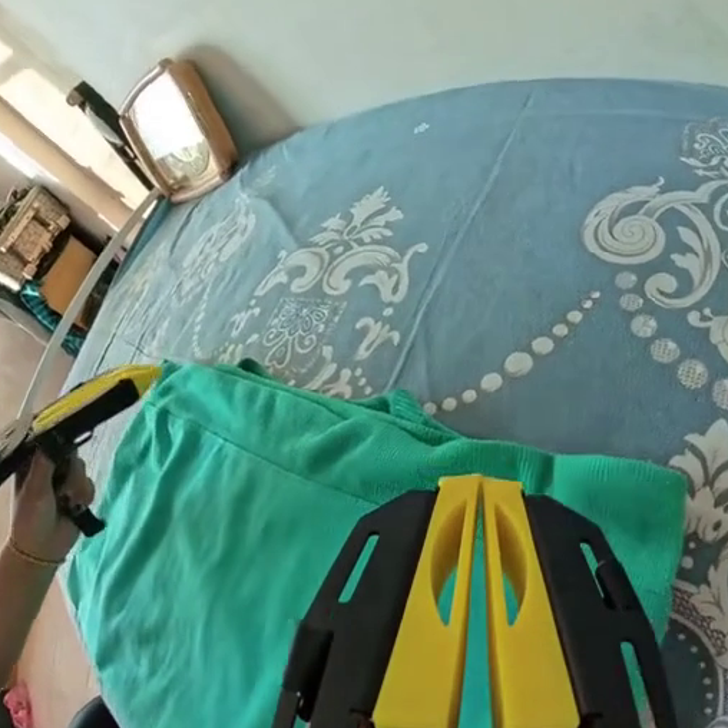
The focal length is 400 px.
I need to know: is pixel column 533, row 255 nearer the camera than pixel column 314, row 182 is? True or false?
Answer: true
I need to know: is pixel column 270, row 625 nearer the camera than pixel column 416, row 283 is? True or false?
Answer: true
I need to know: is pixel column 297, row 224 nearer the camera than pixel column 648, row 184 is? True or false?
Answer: false
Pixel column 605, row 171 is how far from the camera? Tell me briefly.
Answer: It's about 14.5 in away.
